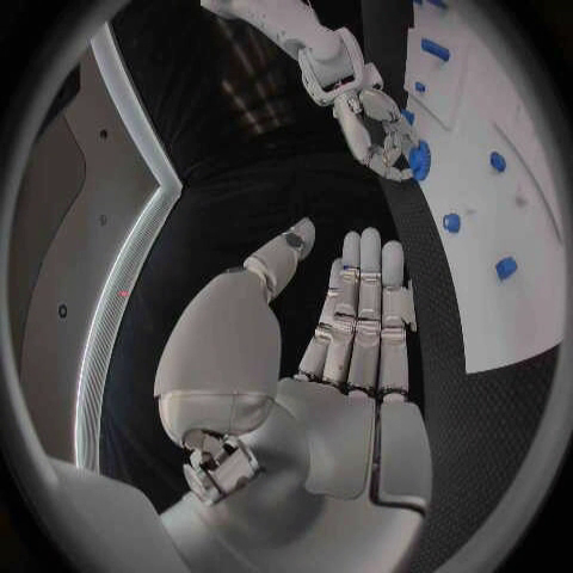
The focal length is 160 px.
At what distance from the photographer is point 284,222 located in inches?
34.89

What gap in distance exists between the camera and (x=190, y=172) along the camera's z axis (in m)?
1.474

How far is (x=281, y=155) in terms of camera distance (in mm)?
1233

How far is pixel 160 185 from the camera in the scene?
49.27 inches

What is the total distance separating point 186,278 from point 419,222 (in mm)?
1106

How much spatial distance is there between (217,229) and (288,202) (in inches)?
19.48

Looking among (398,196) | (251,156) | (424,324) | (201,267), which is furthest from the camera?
(251,156)

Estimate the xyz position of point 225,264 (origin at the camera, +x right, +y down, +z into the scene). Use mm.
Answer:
(-353, -101, 861)

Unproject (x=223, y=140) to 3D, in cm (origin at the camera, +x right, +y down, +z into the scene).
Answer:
(-59.3, -107.4, 118.9)

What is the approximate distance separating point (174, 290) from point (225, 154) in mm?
1118

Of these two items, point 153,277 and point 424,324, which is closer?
point 424,324

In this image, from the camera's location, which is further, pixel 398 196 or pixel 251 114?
pixel 251 114

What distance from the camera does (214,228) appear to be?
1.040 meters

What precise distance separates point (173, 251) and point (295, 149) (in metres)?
1.177

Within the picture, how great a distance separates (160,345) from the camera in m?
0.729

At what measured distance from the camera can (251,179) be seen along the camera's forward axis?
3.949 feet

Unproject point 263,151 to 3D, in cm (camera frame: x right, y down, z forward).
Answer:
(-22.3, -95.5, 123.0)

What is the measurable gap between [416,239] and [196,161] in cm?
192.6

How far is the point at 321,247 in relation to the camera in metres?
0.748

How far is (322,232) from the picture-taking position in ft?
2.598

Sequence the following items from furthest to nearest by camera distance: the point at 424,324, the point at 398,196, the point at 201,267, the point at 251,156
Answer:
the point at 251,156, the point at 201,267, the point at 398,196, the point at 424,324

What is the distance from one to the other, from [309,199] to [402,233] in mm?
675

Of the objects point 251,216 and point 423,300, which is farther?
point 251,216
